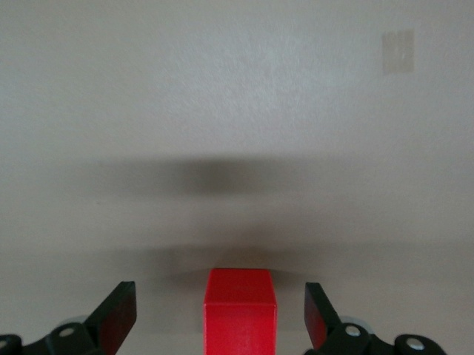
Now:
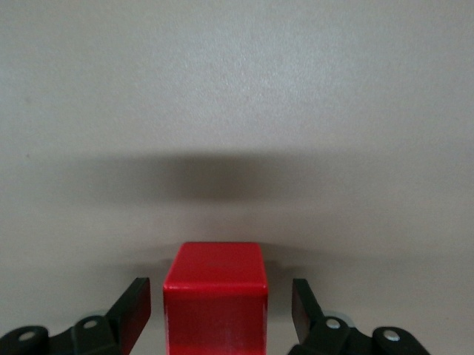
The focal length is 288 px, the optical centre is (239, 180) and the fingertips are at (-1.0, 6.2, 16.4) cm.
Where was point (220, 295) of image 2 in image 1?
[242, 312]
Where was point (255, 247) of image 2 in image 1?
[266, 273]
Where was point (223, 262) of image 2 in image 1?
[242, 286]
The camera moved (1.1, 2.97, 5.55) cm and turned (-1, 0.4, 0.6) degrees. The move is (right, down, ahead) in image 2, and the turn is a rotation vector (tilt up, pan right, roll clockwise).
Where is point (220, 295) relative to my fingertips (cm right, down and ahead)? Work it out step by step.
Match in image 1: (242, 312)
Lens distortion: small, but there's too little parallax to triangulate reliably
Depth ≈ 13.5 cm
Right of the camera = (x - centre x) · depth / focal length = (220 - 239) · 13.5 / 288 = -0.9 cm
Down from the camera = (y - centre y) · depth / focal length = (295 - 180) · 13.5 / 288 = 5.4 cm
Offset = (right, down, depth) - fingertips = (-0.9, 5.4, 13.5) - (-1.0, 6.2, 16.4) = (0.1, -0.8, -2.9) cm
If I closed now, would that point be between the fingertips? maybe
